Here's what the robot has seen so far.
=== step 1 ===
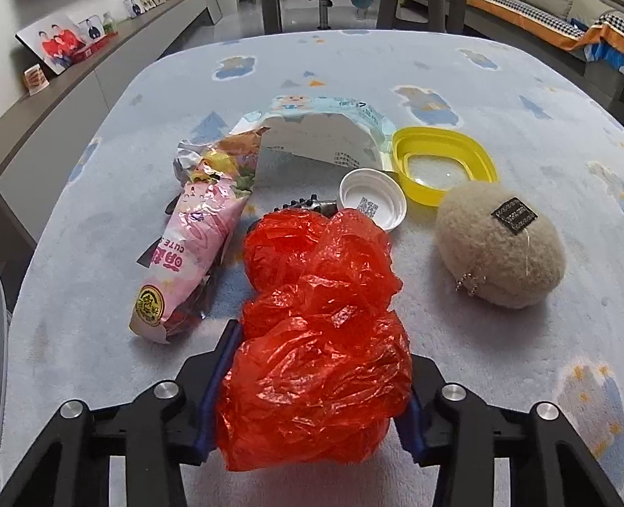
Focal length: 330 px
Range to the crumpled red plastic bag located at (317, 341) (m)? 0.083
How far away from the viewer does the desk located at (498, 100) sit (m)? 0.299
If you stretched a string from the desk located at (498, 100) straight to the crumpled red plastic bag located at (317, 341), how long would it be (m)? 0.356
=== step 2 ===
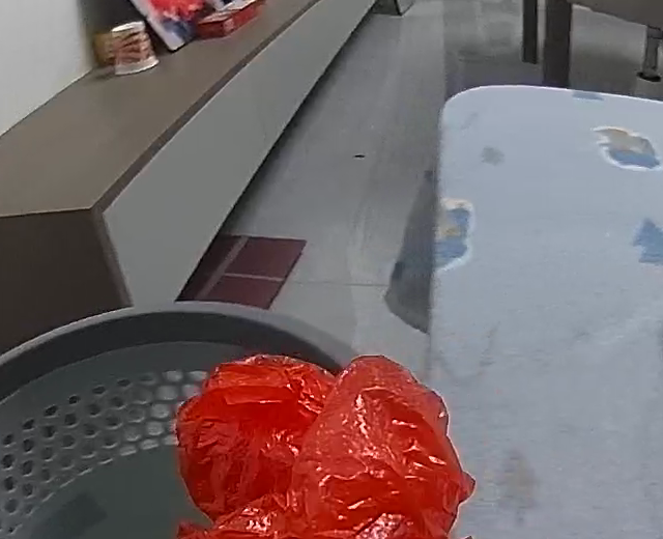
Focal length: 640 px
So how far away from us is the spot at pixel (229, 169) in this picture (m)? 0.958
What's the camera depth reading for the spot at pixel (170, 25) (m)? 1.112
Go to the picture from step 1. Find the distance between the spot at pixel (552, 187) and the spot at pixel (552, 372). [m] 0.156
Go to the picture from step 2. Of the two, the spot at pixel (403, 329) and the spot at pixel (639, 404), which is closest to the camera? spot at pixel (639, 404)
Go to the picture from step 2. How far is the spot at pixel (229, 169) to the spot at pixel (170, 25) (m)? 0.377
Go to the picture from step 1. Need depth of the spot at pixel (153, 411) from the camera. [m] 0.066
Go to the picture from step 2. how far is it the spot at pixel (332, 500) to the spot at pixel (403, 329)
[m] 0.919
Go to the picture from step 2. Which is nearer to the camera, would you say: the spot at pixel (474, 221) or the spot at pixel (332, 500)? spot at pixel (332, 500)
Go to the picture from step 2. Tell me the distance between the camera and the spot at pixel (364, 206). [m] 1.330
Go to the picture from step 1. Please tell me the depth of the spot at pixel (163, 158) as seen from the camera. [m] 0.241
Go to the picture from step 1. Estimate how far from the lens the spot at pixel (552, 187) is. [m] 0.209
